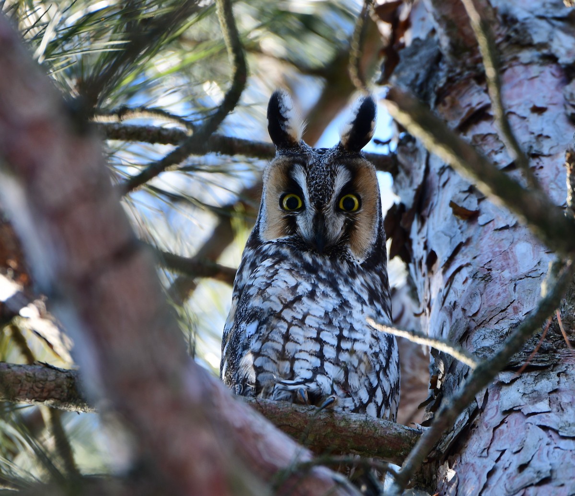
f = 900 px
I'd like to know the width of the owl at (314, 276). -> ~16.6 centimeters.
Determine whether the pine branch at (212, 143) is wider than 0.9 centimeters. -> Yep.
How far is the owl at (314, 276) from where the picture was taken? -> ~98.7 centimeters.
